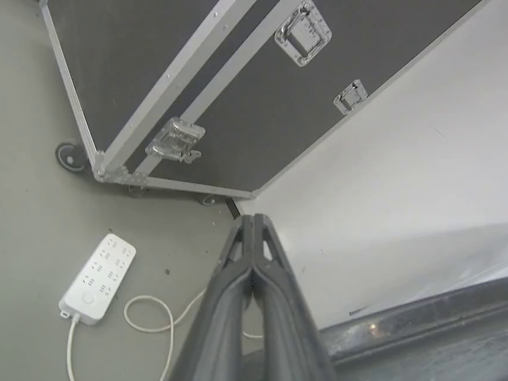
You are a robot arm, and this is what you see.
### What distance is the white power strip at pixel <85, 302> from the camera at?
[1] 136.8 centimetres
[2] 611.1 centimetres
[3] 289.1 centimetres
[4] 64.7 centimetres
4

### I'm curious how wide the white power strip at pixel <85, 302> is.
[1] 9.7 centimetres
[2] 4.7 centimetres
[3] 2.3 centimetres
1

